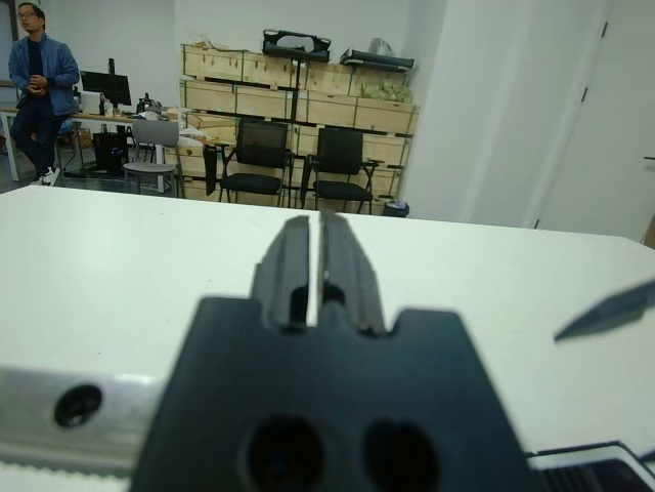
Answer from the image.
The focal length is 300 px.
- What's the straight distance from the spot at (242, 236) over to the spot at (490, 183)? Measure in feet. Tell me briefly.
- I get 9.2 ft.
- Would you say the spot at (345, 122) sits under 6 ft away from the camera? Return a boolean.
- false
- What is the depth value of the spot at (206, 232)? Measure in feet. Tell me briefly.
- About 1.7 ft.
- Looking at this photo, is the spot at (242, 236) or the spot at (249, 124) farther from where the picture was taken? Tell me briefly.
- The spot at (249, 124), it's more distant.
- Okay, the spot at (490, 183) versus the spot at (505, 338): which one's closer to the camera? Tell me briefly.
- The spot at (505, 338), by the look of it.
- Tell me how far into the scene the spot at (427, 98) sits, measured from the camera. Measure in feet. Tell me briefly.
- Close to 8.0 ft.
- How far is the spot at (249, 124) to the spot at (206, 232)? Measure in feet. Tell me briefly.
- Best guess: 6.6 ft.
